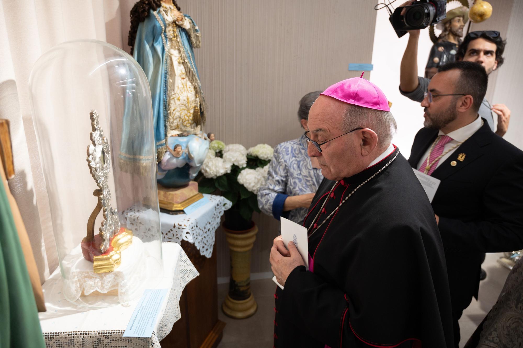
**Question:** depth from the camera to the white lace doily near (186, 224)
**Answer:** Close to 134.1 cm.

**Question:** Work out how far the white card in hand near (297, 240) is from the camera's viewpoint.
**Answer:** 96.3 cm.

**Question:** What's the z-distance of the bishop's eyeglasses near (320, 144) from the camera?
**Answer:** Close to 89.7 cm.

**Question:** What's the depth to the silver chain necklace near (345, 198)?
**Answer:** Its depth is about 97.5 cm.

